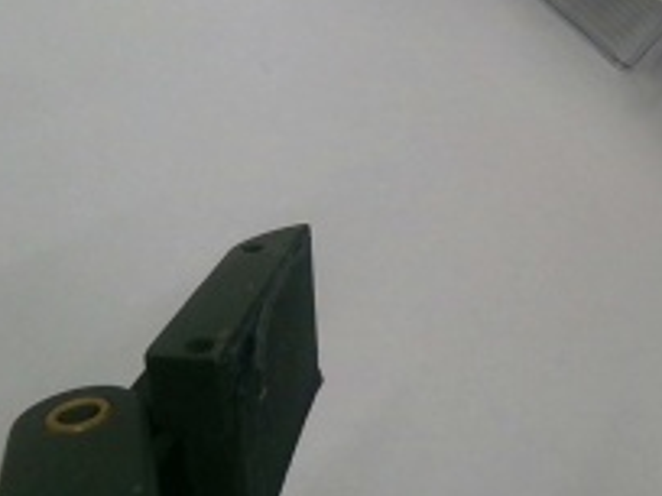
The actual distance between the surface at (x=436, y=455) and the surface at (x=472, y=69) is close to 174 millimetres.
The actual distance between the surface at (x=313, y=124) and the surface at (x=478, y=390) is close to 108 millimetres.
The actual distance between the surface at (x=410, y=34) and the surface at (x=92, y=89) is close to 133 millimetres.
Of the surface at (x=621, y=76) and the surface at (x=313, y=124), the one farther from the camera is the surface at (x=621, y=76).
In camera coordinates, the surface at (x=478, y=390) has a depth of 212 millimetres.
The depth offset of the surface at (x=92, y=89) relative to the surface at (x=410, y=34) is -70 millimetres.
